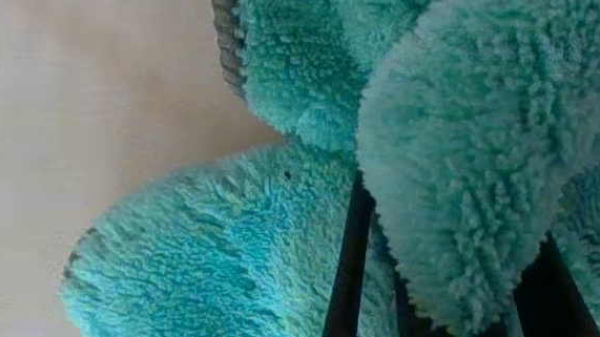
how far away is the spot at pixel (256, 21) from the camera in this shot
Answer:
Roughly 0.125 metres.
From where the camera is, is the spot at pixel (61, 209) the more distant one compared to the spot at pixel (166, 300)? Reply YES or NO.
Answer:
YES
Length of the straight line joining the spot at pixel (256, 21) and the spot at pixel (61, 209)?
Answer:
The distance is about 0.081 metres.
Find the depth of the spot at pixel (263, 201).
Answer:
Estimated at 0.134 metres.
Please give distance of the spot at pixel (190, 37) from the spot at pixel (300, 106).
Answer:
It's about 0.054 metres.
